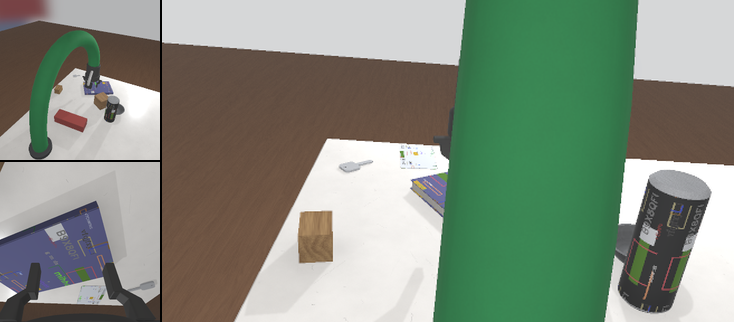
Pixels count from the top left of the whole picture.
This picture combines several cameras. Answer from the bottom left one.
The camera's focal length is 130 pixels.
[request] what depth is the card at
No need to be exact.
[reply] 11 in.
[request] distance gripper fingertips→the key? No need to be exact.
[reply] 8 in.
[request] sideways move needed to align with the card? No need to be exact.
[reply] 2 in to the right.
